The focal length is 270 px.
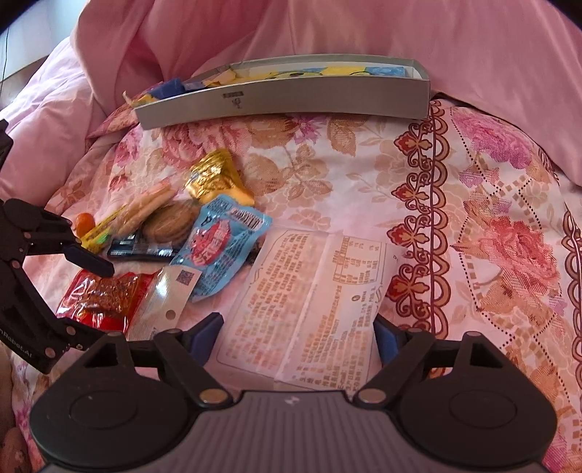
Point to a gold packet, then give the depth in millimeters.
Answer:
(215, 178), 263 millimeters

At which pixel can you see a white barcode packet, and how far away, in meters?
(170, 295), 0.178 meters

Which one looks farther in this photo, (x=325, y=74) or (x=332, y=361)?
(x=325, y=74)

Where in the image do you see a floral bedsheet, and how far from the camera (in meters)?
[363,174], 0.242 meters

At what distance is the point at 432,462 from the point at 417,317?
5.11 inches

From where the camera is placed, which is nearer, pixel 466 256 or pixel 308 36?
pixel 466 256

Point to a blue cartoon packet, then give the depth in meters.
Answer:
[222,247], 0.202 meters

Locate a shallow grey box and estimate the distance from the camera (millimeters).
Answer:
(284, 98), 217 millimeters

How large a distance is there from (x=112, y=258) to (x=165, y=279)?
0.360ft

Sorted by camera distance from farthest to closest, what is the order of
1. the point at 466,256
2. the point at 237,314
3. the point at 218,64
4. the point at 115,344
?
the point at 218,64, the point at 466,256, the point at 237,314, the point at 115,344

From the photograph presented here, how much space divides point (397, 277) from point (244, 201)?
0.15m

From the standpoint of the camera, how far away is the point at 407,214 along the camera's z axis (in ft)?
0.69

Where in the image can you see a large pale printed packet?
(309, 291)

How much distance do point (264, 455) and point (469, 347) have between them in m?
0.07

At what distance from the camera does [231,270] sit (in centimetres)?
19.7

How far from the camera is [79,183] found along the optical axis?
35.2cm

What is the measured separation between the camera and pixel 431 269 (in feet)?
0.58

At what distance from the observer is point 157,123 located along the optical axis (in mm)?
281

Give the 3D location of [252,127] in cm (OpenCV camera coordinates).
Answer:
(-4.4, -13.6, 26.6)

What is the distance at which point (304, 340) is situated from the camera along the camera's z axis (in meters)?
0.11

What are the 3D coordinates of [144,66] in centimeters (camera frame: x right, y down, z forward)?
(-29.7, -36.9, 37.4)

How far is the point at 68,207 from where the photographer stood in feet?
1.09

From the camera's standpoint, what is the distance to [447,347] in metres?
0.08
